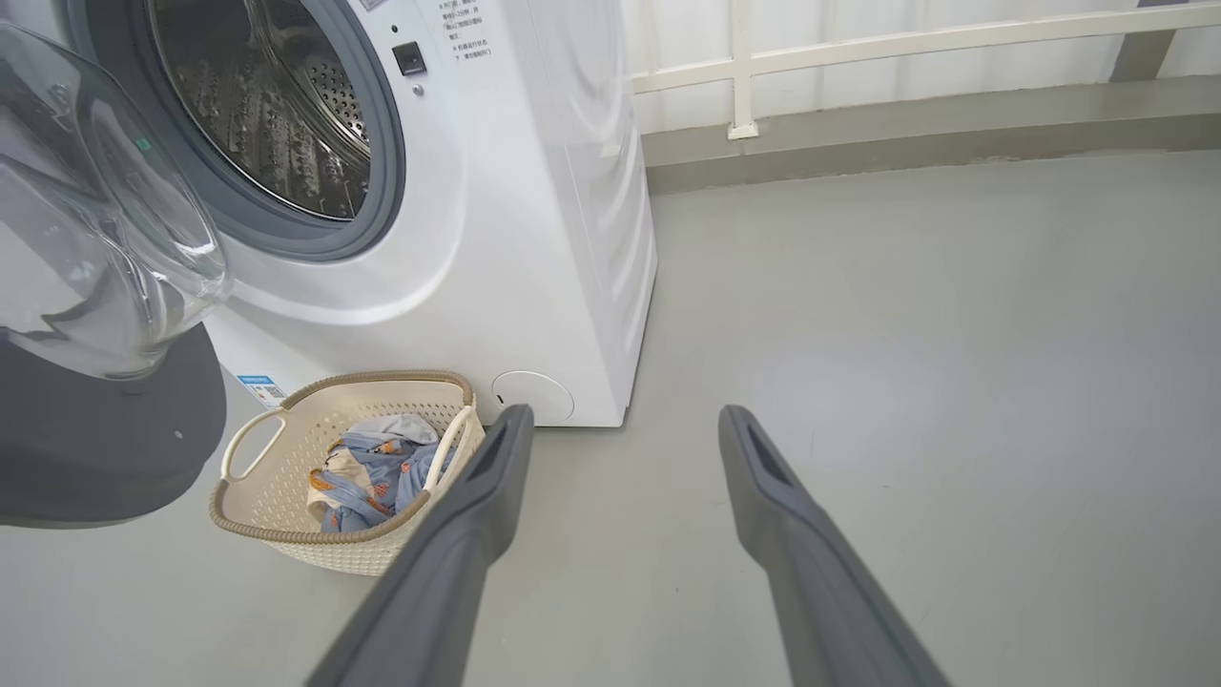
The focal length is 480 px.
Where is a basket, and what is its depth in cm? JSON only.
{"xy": [256, 507], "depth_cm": 52.5}
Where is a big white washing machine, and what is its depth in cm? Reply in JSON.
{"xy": [401, 136], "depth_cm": 40.5}
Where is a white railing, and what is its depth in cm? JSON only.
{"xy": [909, 46], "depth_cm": 96.8}
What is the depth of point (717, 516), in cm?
50.0
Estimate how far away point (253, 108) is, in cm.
56.0
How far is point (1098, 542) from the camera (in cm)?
40.2
